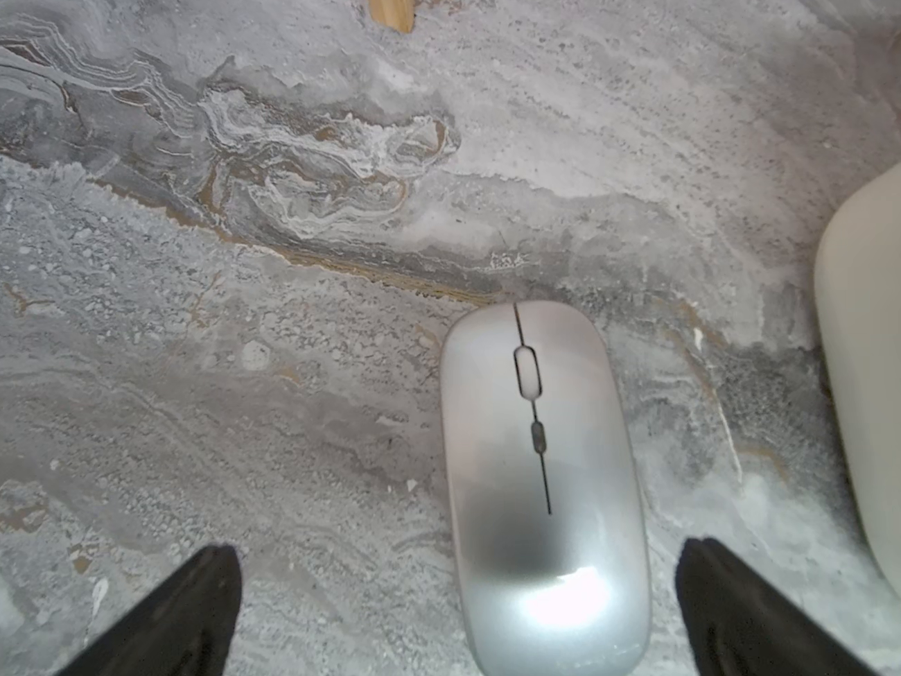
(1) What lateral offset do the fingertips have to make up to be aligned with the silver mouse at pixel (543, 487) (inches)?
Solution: right by 0.9
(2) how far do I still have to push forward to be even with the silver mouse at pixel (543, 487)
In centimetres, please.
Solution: 3.3
